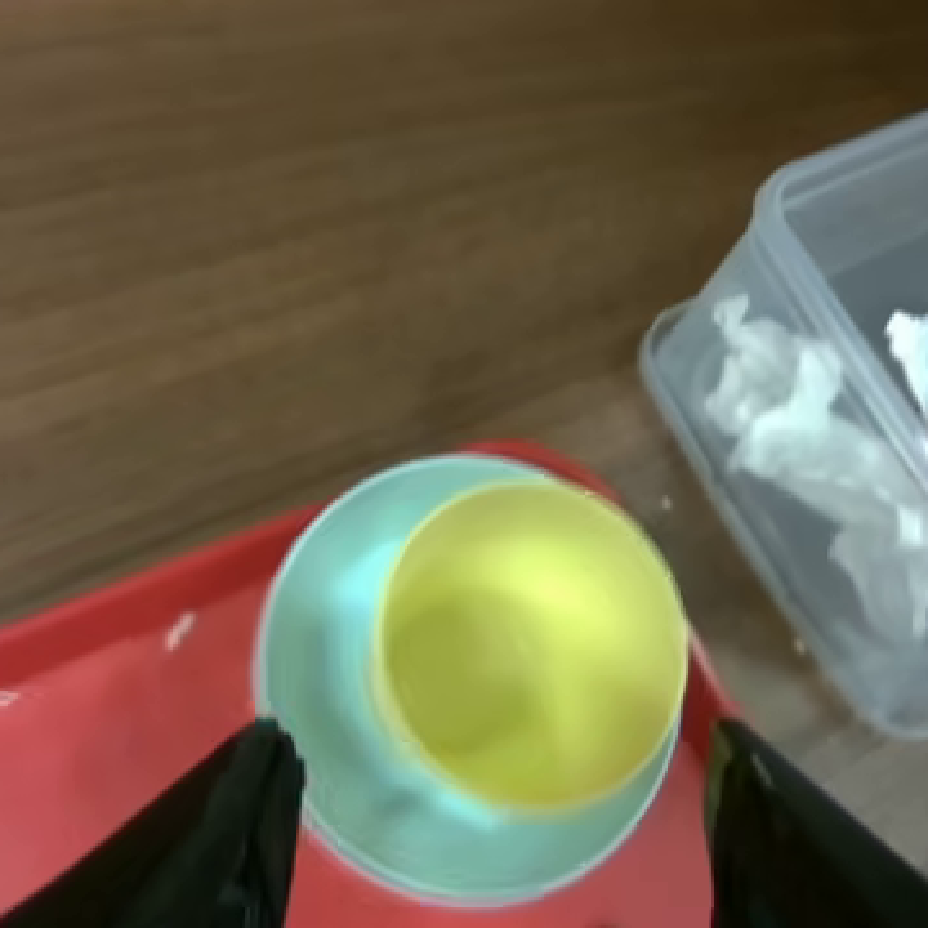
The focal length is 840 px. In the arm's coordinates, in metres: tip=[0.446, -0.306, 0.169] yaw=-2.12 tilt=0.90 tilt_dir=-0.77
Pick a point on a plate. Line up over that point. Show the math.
Plate: pixel (318, 710)
Where the gripper would land: (358, 798)
Error right in the image ≈ -0.011 m
Error up in the image ≈ 0.022 m
Image right, in the arm's axes = (cos(yaw), sin(yaw)) = (cos(-2.12), sin(-2.12)) = (-0.522, -0.853)
Image up, in the arm's axes = (-sin(yaw), cos(yaw)) = (0.853, -0.522)
Move = error right × image right + error up × image up = -0.011 × (-0.522, -0.853) + 0.022 × (0.853, -0.522) = (0.025, -0.002) m
Target = tip + move = (0.446, -0.306) + (0.025, -0.002) = (0.471, -0.308) m
Distance to move = √(0.025² + (-0.002)²) = 0.025 m
Lined up before moving (within 0.02 m)? 0.025 ≥ 0.02, so no
